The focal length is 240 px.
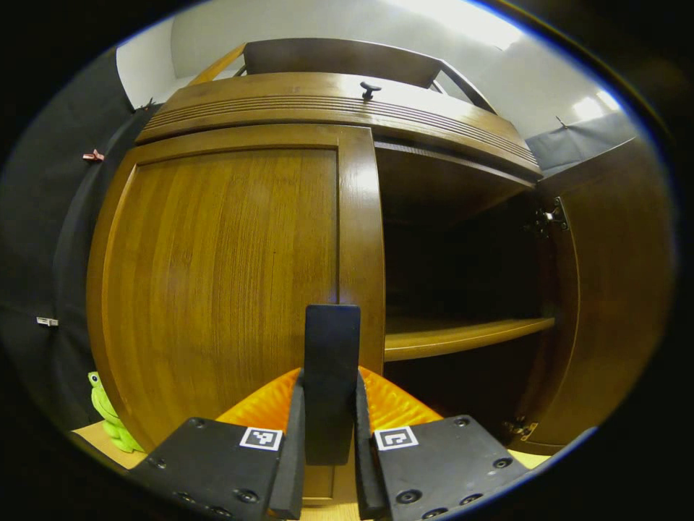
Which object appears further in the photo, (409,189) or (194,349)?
(409,189)

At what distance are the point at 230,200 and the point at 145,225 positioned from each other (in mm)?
87

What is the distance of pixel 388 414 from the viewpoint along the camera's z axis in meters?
0.080

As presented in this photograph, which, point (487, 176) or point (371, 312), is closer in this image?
point (371, 312)

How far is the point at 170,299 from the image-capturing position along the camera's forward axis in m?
0.139

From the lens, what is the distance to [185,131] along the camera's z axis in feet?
0.552

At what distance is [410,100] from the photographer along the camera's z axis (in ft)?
0.749

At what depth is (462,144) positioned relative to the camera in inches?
8.70

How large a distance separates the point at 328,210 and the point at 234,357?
0.146 m

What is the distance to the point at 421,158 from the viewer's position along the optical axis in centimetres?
23.3

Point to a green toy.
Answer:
(108,420)

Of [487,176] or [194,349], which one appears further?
[487,176]

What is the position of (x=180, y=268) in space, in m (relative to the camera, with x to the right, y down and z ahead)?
(-0.129, 0.007, 0.146)

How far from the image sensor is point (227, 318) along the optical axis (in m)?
0.147

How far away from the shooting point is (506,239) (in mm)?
334

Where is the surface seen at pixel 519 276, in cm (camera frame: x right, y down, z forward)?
(28.3, 2.8, 30.1)

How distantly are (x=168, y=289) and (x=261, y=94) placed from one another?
261 mm

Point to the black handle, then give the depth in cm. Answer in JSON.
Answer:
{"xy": [332, 380], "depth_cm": 11.2}

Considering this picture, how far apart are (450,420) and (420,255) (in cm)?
53.4
